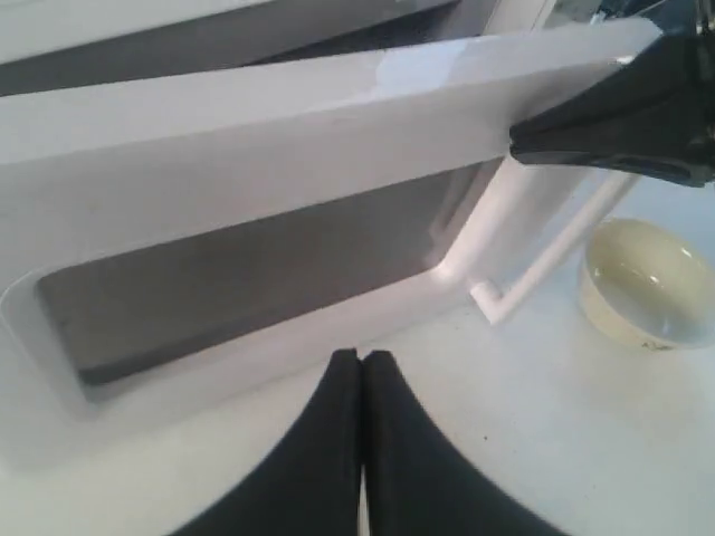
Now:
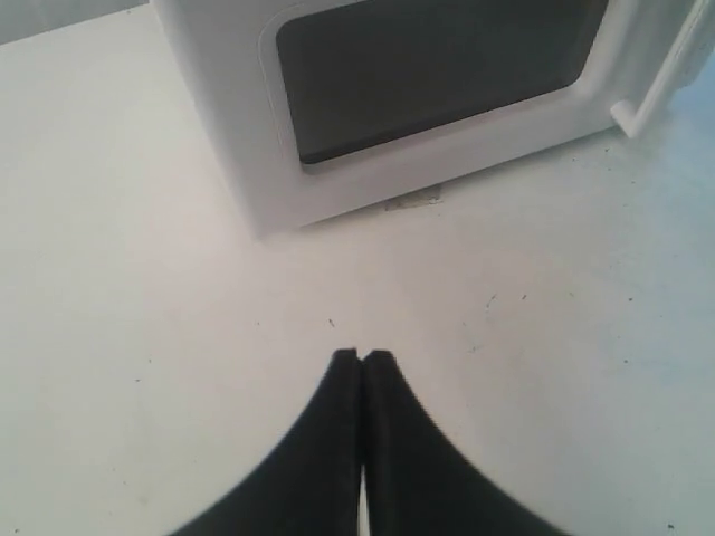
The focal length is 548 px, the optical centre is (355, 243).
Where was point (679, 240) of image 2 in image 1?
[514, 363]
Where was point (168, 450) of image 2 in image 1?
out of view
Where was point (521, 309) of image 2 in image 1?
hidden
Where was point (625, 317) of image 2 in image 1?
[489, 468]
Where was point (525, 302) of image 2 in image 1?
hidden
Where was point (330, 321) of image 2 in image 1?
out of view
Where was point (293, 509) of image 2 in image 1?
on the gripper
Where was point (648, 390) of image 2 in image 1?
out of view
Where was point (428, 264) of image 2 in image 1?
hidden
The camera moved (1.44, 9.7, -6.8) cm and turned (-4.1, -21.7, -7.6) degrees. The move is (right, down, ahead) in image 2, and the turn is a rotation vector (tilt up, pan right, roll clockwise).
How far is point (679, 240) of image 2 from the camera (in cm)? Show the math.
Match in image 1: (514, 363)
Lens distortion: small
Corrected for the turn = (514, 363) rotated by (4.1, 21.7, 7.6) degrees = (755, 382)
Shift in y = 382 - 240 = 142 px
Pixels from centre = 382 - 243 = 139 px
Depth = (focal length * move down - pixels from centre * move ahead) / shift = (548 * 9.7 - 139 * (-6.8)) / 142 = (5315.6 - (-945.2)) / 142 = 6260.8 / 142 = 44.1 cm
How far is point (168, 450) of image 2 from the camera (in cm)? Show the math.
Match in image 1: out of view, so can't triangulate
Depth by eye: about 37.2 cm
